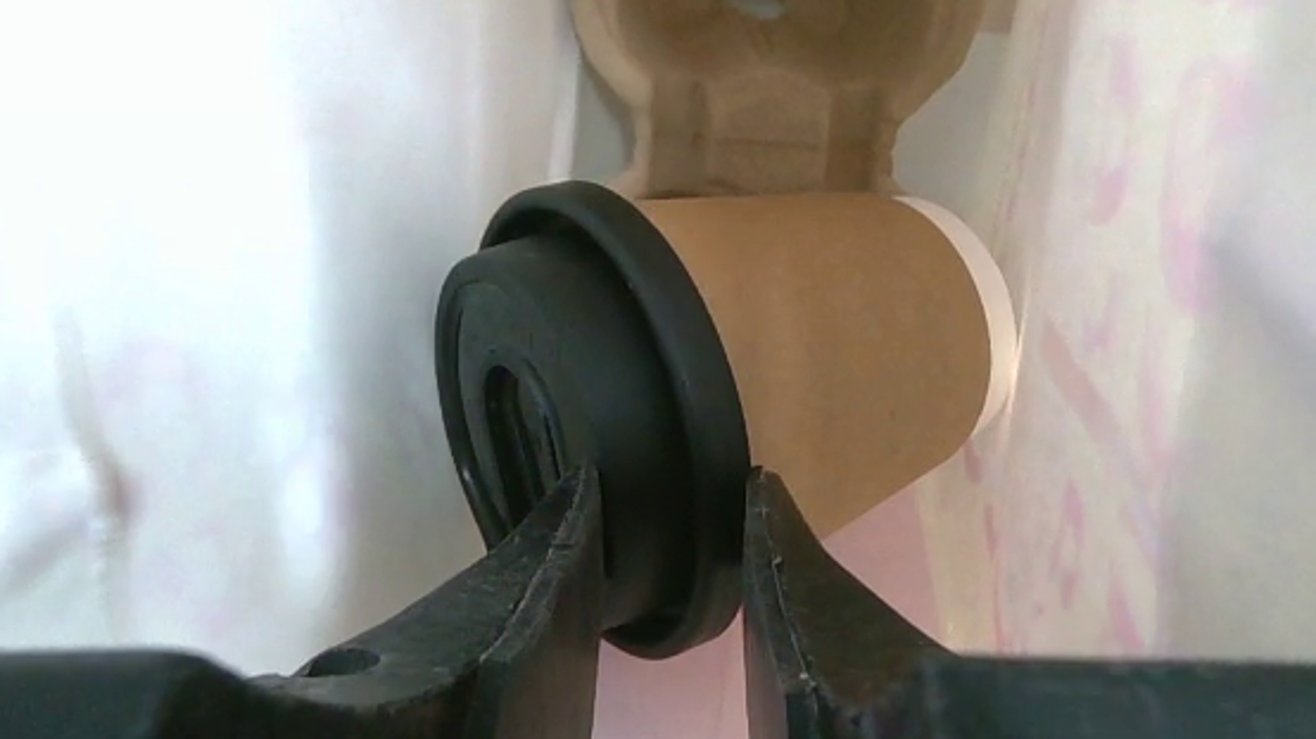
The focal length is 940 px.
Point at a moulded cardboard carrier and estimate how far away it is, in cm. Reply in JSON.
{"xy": [773, 1], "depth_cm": 25.4}
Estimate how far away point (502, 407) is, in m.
0.182
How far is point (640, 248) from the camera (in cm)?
14.7
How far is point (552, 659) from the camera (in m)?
0.095
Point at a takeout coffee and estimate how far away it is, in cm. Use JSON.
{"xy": [820, 345], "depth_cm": 16.5}
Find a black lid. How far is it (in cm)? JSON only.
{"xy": [559, 405], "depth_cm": 14.9}
